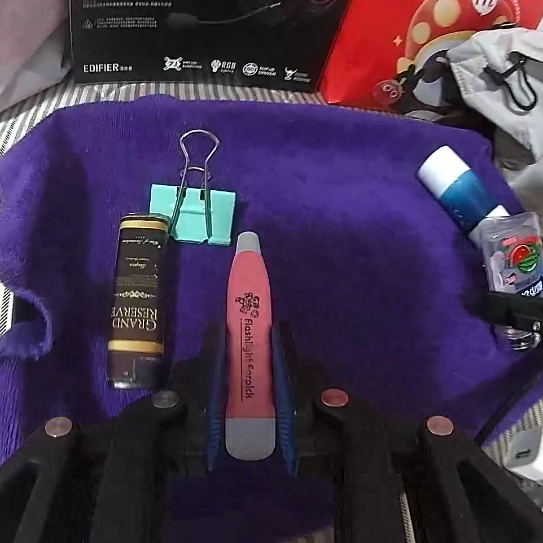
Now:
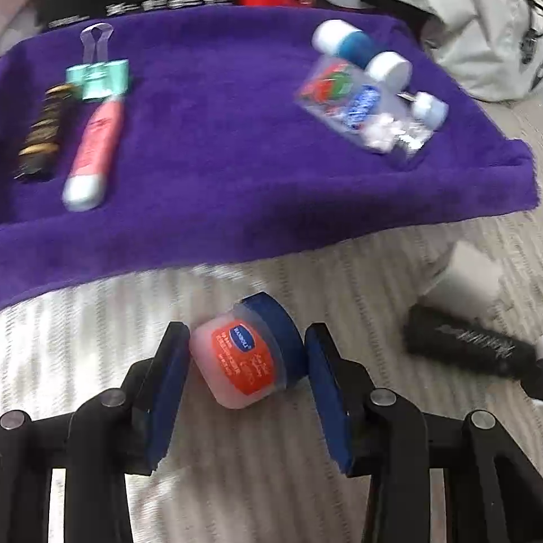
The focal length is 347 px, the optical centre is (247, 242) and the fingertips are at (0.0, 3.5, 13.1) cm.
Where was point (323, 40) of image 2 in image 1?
[435, 177]
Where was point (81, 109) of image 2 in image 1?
[177, 256]
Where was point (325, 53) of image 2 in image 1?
[433, 193]
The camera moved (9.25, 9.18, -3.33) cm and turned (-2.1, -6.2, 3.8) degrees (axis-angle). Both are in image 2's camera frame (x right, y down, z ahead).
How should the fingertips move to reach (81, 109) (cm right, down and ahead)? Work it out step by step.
Match in image 1: (177, 256)
Lens distortion: too large to triangulate
Estimated depth: about 19.9 cm
Right of the camera: about -11.0 cm
Down from the camera: about -8.8 cm
Offset = (right, down, depth) - fingertips = (-11.0, -8.8, 19.9) - (0.0, 3.5, 13.1) = (-11.0, -12.3, 6.8) cm
Would closing now pinch that exact spot? no
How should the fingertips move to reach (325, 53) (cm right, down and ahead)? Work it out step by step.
Match in image 1: (433, 193)
Lens distortion: significant, but it mostly cancels in the depth
Corrected for the turn = (433, 193) rotated by (2.1, 6.2, -3.8) degrees = (482, 162)
Shift in x = 482 - 325 = 157 px
Pixels from centre = 482 - 247 = 235 px
Depth = (focal length * move right - pixels from centre * move ahead) / shift = (347 * 9.25 - 235 * (-3.33)) / 157 = (3209.75 - (-782.55)) / 157 = 3992.3 / 157 = 25.4 cm
Right of the camera: about 6.6 cm
Down from the camera: about -15.8 cm
Offset = (right, down, depth) - fingertips = (6.6, -15.8, 25.4) - (0.0, 3.5, 13.1) = (6.6, -19.3, 12.3) cm
Would closing now pinch that exact spot? no
